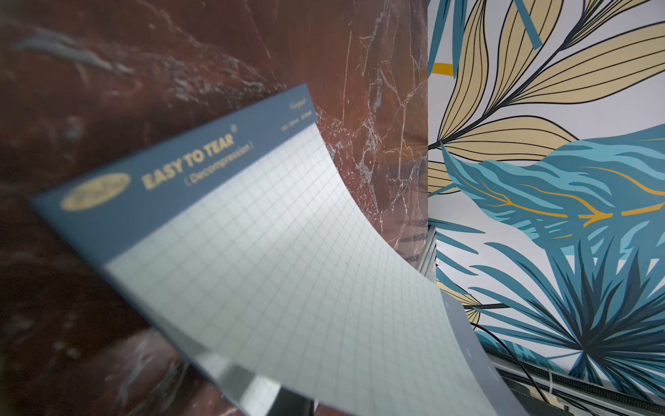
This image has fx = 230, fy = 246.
Out of the surface at [307, 395] and the surface at [584, 392], closest to the camera is the surface at [307, 395].
The distance from the camera to the surface at [425, 52] is 34.5 centimetres.
When the surface at [158, 51] and the surface at [548, 101] are compared by distance to the camera, the closer is the surface at [158, 51].
The surface at [243, 84] lies at roughly 9.3 centimetres from the camera.
The camera is separated from the surface at [547, 96] by 34.9 centimetres.
A string stretched from the surface at [584, 392] to the surface at [243, 84] would measure 72.6 centimetres.
Going straight from the surface at [307, 395] to the surface at [548, 101] covers 48.1 centimetres.
